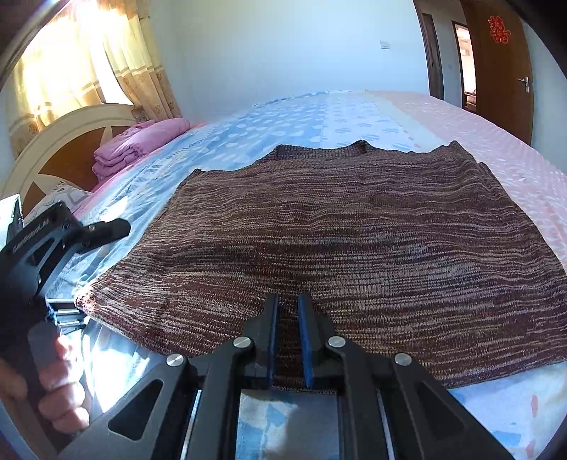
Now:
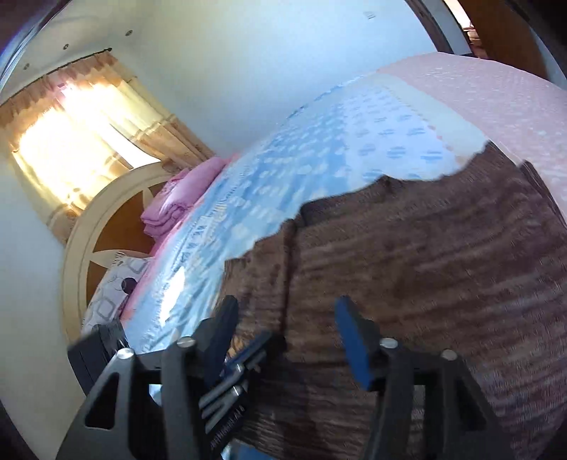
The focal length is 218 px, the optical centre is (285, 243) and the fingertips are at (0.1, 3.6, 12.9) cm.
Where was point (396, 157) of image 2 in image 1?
[369, 139]
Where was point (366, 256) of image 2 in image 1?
[339, 179]
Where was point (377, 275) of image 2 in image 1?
[351, 190]
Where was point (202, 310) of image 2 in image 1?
[142, 226]
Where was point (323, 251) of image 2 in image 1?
[297, 172]
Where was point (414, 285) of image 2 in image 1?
[385, 199]
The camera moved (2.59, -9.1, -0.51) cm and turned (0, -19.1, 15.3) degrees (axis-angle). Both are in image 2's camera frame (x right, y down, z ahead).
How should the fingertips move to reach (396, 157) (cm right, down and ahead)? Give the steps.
Same point in image 1: (369, 139)
Lens distortion: too large to triangulate
Depth by eye: about 25.3 cm
Right of the camera: about 15.0 cm
Down from the camera: about -11.7 cm
From the fingertips = (right, down, depth) - fingertips = (15.0, -11.7, 25.3) - (0.1, 3.6, 12.9) = (14.9, -15.3, 12.4) cm
Between the fingers? no
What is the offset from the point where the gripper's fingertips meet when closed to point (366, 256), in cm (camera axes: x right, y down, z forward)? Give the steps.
Same point in image 1: (339, 179)
Lens distortion: small
Corrected for the turn = (339, 179) rotated by (0, 19.1, -15.3) degrees = (402, 146)
Parallax in y = 146 - 256 = -110 px
Pixels from centre = 146 - 243 = -97 px
Depth = (focal length * move down - pixels from centre * move ahead) / parallax = (218 * (-9.1) - (-97) * (-0.51)) / (-110) = (-1983.8 - 49.47) / (-110) = -2033.27 / (-110) = 18.5 cm
Right of the camera: about 7.2 cm
Down from the camera: about 1.1 cm
From the fingertips = (right, down, depth) - fingertips = (7.2, 1.1, 18.5) - (0.1, 3.6, 12.9) = (7.1, -2.5, 5.6) cm
Between the fingers? no
